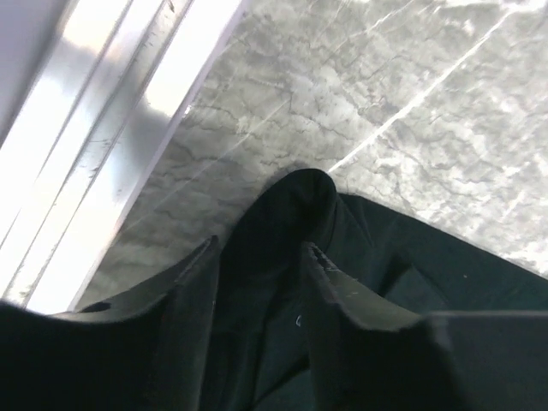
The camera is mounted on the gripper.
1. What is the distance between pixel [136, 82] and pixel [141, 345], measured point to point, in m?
0.110 metres
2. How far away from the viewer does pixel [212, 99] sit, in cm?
13.9 centimetres
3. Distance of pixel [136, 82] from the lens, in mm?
135 millimetres
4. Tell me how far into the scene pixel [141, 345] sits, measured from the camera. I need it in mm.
61 millimetres
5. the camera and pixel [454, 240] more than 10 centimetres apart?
yep
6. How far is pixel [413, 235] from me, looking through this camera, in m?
0.200 metres
